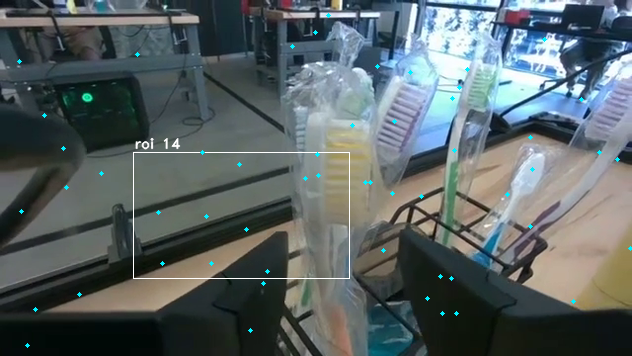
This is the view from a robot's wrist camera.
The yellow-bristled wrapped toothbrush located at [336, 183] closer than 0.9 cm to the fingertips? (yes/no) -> No.
